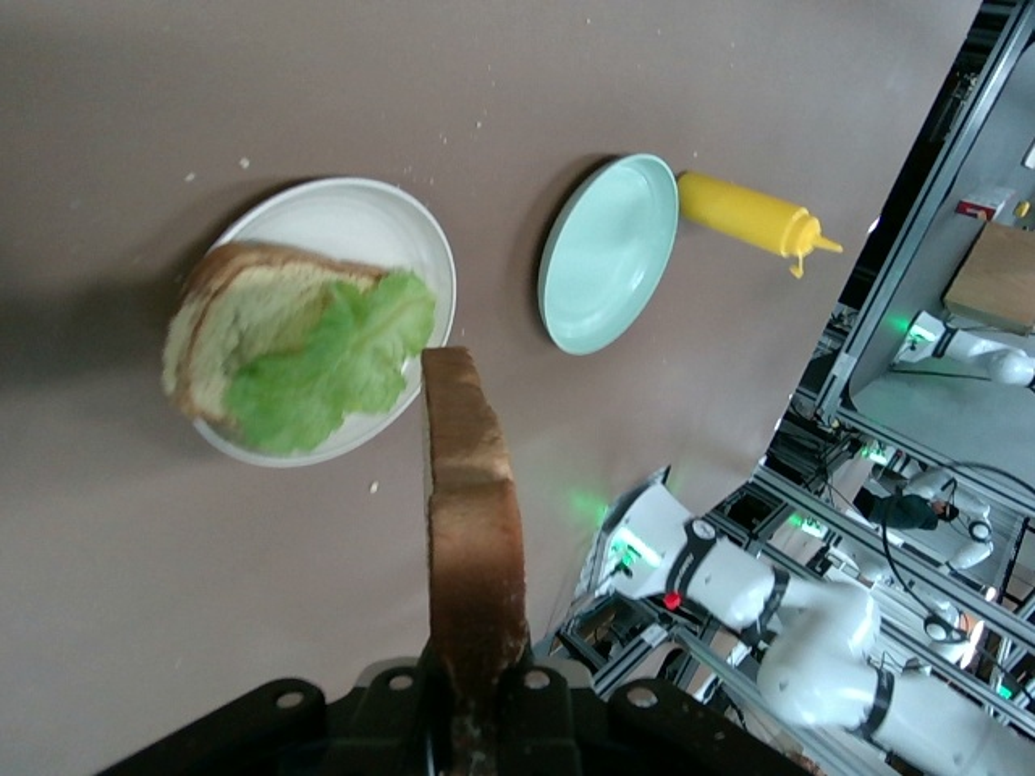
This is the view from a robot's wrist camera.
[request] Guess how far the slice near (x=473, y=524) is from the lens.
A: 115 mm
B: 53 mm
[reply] A
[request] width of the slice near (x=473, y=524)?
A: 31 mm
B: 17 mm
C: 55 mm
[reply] B
